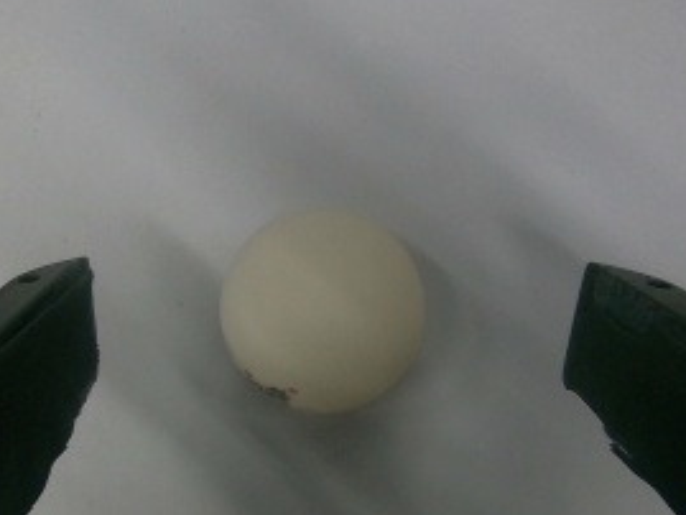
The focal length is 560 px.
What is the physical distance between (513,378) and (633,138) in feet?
0.23

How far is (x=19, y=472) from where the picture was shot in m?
0.07

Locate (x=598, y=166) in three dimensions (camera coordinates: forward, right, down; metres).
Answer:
(0.149, 0.064, -0.023)

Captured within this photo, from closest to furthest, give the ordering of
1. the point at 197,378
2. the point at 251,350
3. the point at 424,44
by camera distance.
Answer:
1. the point at 251,350
2. the point at 197,378
3. the point at 424,44

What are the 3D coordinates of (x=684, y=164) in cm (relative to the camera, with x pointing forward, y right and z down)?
(15.2, 8.6, -2.4)

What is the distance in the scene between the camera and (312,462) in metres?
0.13

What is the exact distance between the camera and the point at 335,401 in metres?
0.10

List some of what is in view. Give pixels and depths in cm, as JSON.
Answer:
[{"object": "cream ball", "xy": [322, 309], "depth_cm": 9.4}]

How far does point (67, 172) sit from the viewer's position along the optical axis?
12.9cm

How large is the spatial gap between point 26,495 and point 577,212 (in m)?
0.13

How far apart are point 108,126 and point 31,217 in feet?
0.10

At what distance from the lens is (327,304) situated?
94mm

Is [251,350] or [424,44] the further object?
[424,44]

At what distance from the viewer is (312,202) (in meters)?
0.14

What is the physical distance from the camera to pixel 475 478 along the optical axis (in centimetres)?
13.3

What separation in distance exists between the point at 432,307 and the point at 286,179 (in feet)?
0.15

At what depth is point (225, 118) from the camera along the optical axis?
0.448ft

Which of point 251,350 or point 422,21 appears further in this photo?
point 422,21
